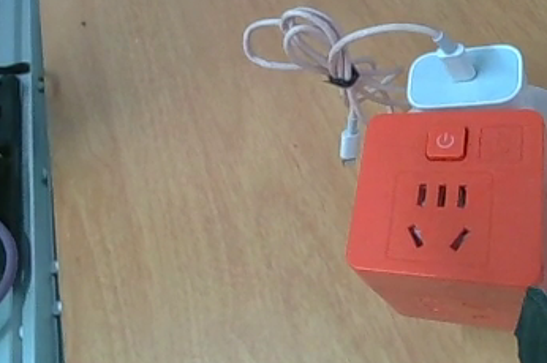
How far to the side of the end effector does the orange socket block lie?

2.8in to the right

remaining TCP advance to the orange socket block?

3.7in

